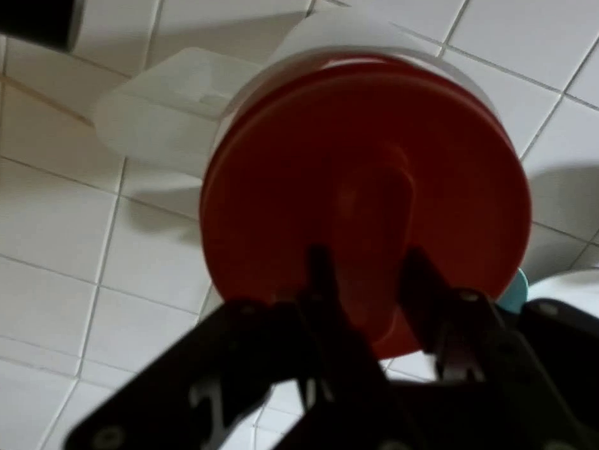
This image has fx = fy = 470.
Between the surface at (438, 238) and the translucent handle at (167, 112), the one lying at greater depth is the translucent handle at (167, 112).
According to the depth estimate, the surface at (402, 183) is 148 mm from the camera.
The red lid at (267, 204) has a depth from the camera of 158 mm.
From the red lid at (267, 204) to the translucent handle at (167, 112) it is 279 mm.
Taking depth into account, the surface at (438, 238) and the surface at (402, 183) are 30 mm apart.
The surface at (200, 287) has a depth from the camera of 491 mm.
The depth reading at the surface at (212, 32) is 372 mm.
